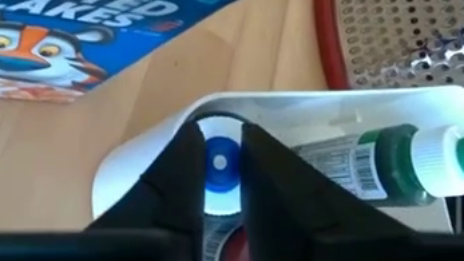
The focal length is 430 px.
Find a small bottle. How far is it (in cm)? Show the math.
Location: (400, 165)
Endpoints: (417, 128), (420, 204)
Span in pixels = √((420 − 417)² + (204 − 128)²) = 76 px
Actual span ≈ 3.2 cm
Depth = focal length × actual span ÷ span in pixels = 430 × 3.2 ÷ 76 = 18.1 cm
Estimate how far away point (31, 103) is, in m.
0.185
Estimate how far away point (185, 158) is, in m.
0.083
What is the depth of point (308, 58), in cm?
28.8
